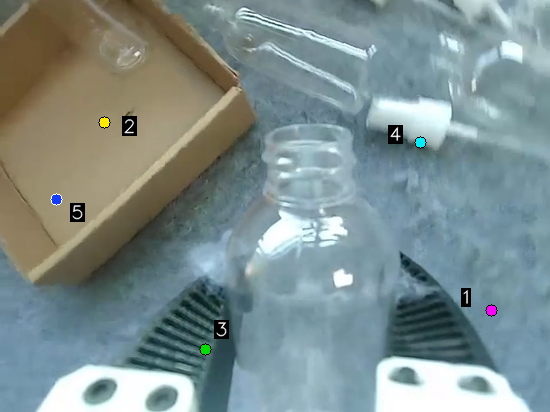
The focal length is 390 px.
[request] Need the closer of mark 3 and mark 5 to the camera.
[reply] Of mark 3 and mark 5, the one in front from the camera's view is mark 3.
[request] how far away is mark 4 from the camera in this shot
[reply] Mark 4 is at a depth of 212 mm.
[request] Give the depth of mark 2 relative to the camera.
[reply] The picture puts mark 2 at a depth of 263 mm.
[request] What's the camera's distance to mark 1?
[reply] Measured from the camera, mark 1 is 197 mm away.
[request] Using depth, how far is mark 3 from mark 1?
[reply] The distance separating mark 3 and mark 1 is roughly 166 mm.
